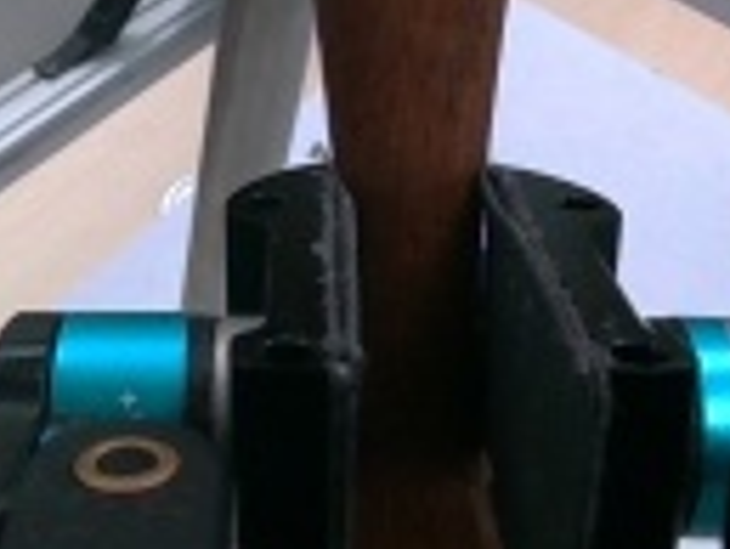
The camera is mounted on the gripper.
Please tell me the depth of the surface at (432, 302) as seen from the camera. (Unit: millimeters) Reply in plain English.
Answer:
In camera coordinates, the surface at (432, 302) has a depth of 116 millimeters.
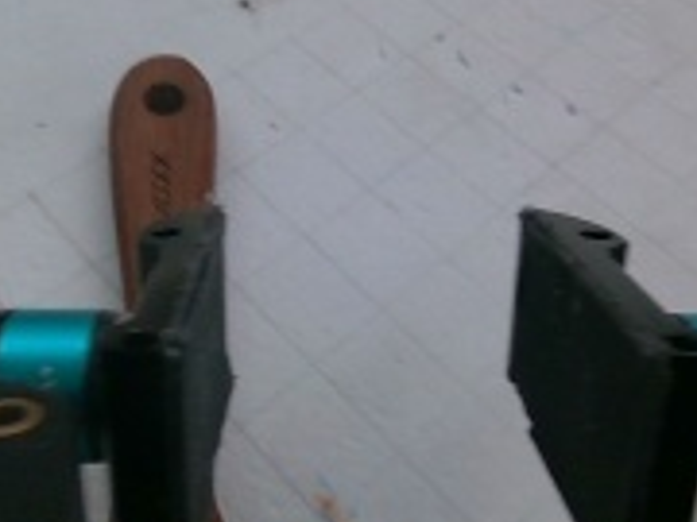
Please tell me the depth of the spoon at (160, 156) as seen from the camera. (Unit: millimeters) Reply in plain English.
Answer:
In camera coordinates, the spoon at (160, 156) has a depth of 178 millimeters.
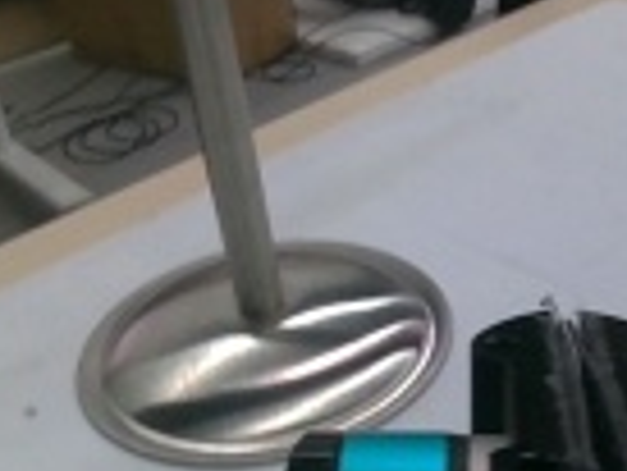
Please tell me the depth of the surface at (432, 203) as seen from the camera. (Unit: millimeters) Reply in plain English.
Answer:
In camera coordinates, the surface at (432, 203) has a depth of 492 millimeters.
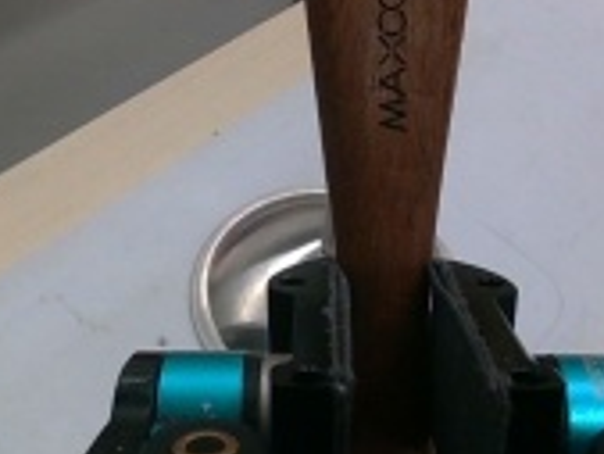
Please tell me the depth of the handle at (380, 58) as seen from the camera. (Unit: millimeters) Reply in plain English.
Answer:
In camera coordinates, the handle at (380, 58) has a depth of 97 millimeters.
